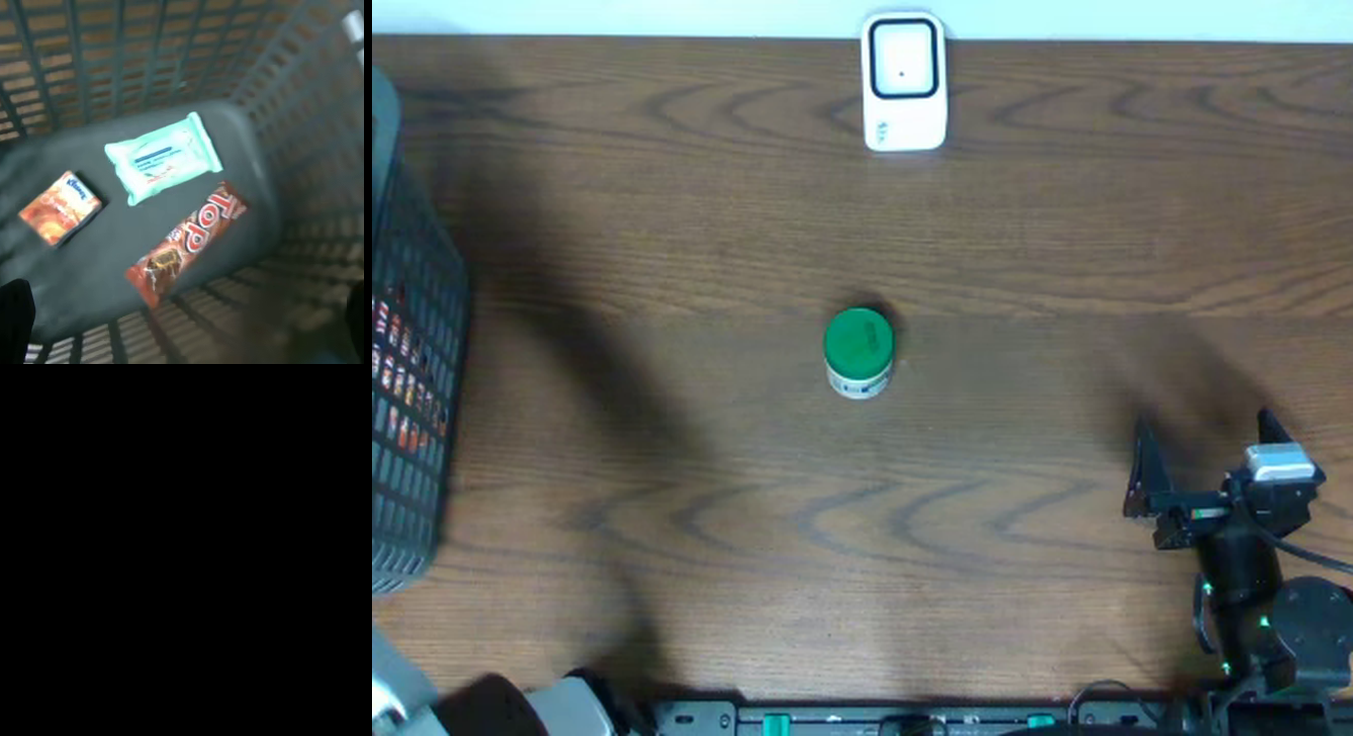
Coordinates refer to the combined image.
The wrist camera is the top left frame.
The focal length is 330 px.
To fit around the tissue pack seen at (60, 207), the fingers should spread 7.0 cm.
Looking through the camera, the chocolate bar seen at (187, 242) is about 39.6 cm away.
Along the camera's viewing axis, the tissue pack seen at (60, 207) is 36.1 cm out.
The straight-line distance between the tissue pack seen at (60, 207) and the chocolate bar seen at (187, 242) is 15.1 cm.
